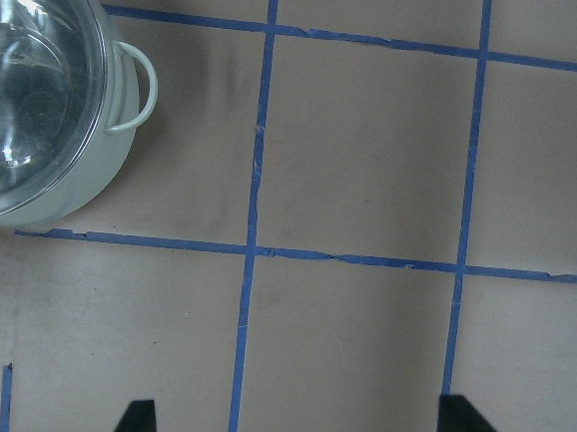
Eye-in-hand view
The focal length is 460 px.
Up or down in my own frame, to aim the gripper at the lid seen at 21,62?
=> up
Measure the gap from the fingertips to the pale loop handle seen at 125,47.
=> about 317 millimetres
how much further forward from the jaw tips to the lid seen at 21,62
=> about 249 millimetres
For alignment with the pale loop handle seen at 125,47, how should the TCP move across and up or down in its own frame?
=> 120 millimetres left, then 188 millimetres up
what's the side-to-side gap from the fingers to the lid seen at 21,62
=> 216 millimetres left
